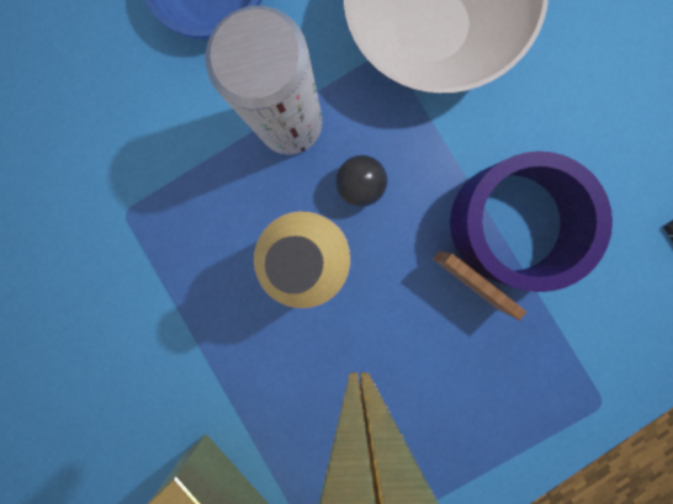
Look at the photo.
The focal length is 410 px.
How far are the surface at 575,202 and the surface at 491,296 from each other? 0.095 m
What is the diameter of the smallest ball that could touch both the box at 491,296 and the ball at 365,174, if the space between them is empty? 0.063 m
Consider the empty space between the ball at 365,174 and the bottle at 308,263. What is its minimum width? 0.019 m
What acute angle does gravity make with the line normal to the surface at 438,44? 0 deg
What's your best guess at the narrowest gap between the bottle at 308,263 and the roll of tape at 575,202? 0.083 m
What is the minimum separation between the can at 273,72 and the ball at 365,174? 0.030 m
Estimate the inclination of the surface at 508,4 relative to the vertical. 42 deg
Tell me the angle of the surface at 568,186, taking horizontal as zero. 90 deg
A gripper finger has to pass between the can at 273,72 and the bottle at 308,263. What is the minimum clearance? 0.052 m
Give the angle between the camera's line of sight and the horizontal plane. 87 deg
